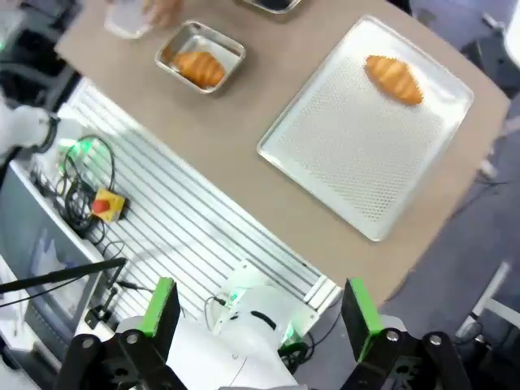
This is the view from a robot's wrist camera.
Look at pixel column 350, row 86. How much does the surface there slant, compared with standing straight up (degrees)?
89°

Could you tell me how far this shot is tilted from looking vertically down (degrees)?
10°

